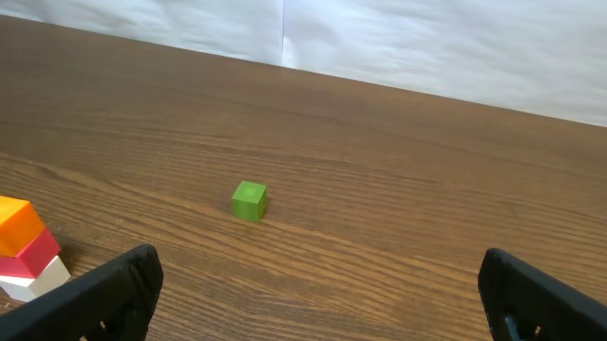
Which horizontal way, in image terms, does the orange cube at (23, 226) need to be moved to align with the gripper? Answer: Right
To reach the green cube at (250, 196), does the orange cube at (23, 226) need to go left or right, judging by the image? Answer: Right
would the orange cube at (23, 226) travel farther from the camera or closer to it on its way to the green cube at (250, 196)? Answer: Farther
